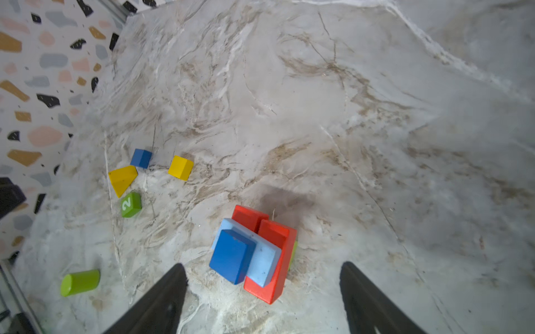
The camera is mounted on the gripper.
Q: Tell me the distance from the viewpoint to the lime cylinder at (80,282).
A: Approx. 0.295m
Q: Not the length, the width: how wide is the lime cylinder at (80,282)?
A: Approx. 0.031m
